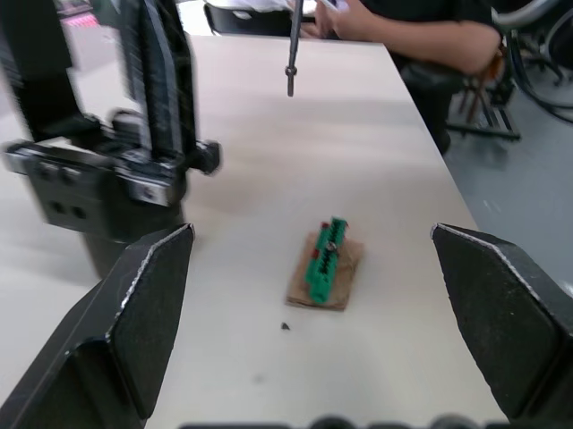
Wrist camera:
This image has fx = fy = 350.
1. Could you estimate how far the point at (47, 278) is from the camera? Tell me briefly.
Looks like 17.1 cm.
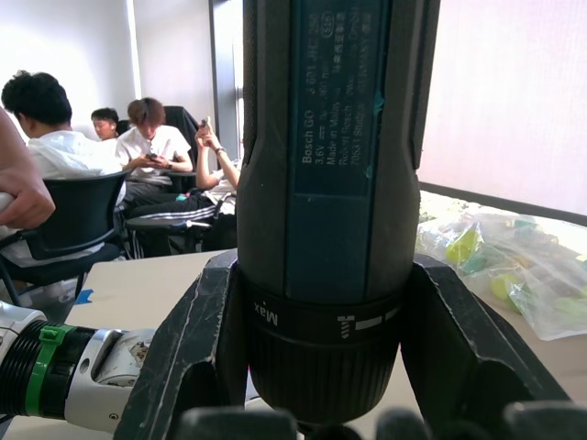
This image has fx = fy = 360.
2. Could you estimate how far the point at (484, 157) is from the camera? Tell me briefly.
Looks like 97.9 cm.
